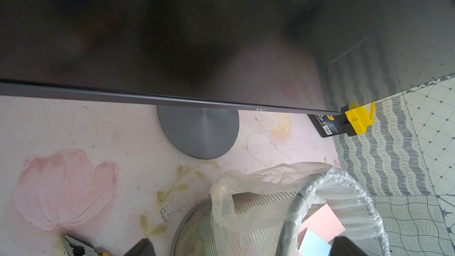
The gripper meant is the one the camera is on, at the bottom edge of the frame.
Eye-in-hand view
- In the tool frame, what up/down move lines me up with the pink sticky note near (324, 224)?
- For the arm to point straight at the pink sticky note near (324, 224), its up/down shift in the tool frame is 13 cm down.
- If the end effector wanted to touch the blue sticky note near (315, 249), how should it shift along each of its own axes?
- Move 10 cm to the right, 16 cm down and 11 cm forward.
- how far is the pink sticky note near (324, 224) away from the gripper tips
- Roughly 22 cm.
